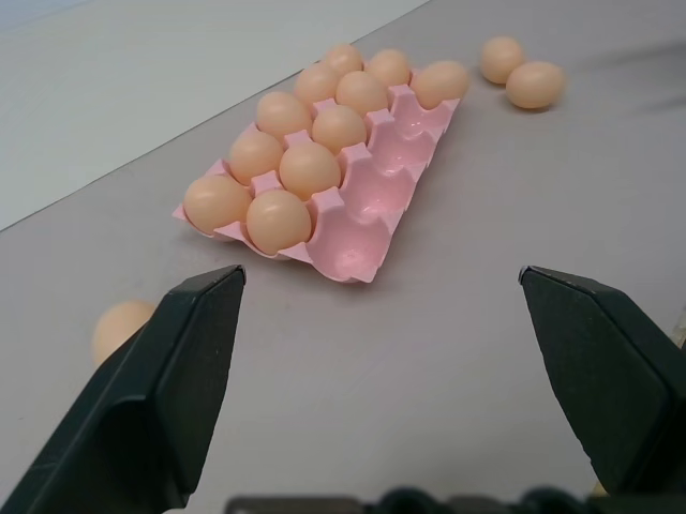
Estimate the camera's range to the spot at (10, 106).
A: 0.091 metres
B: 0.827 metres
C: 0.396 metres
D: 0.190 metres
C
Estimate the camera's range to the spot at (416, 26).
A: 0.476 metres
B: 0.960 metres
A
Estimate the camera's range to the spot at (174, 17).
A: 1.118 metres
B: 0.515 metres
B
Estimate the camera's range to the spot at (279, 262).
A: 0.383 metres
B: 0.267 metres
B
